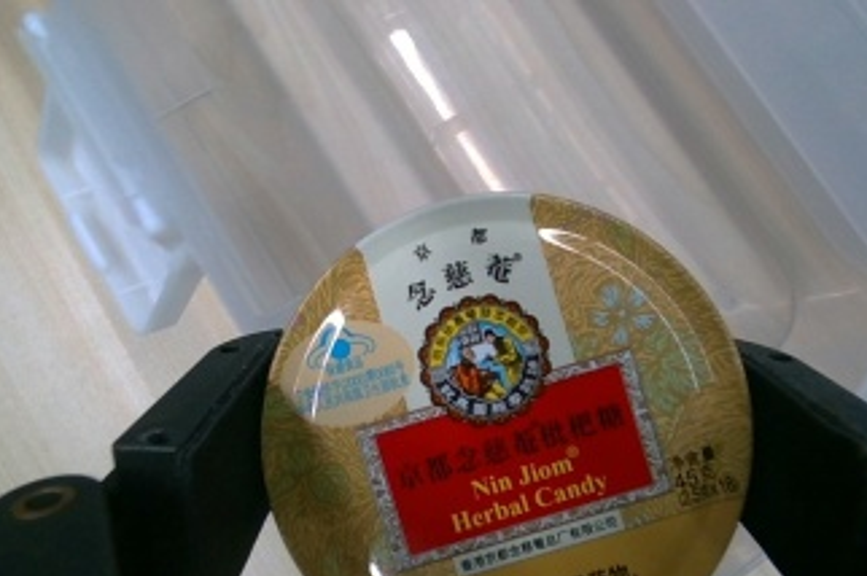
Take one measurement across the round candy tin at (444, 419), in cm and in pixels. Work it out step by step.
Physical size ≈ 6.6 cm
Edge pixels: (267, 419), (749, 419)
Apparent size = 749 - 267 = 482 px
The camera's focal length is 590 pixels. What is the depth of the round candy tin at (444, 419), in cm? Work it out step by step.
Distance = focal length · physical size / apparent size = 590 · 6.6 / 482 = 8.1 cm
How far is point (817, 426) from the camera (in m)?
0.072
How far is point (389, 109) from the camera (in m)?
0.244
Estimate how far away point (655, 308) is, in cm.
7.9
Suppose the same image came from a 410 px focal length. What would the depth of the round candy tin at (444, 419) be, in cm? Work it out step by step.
Distance = focal length · physical size / apparent size = 410 · 6.6 / 482 = 5.6 cm
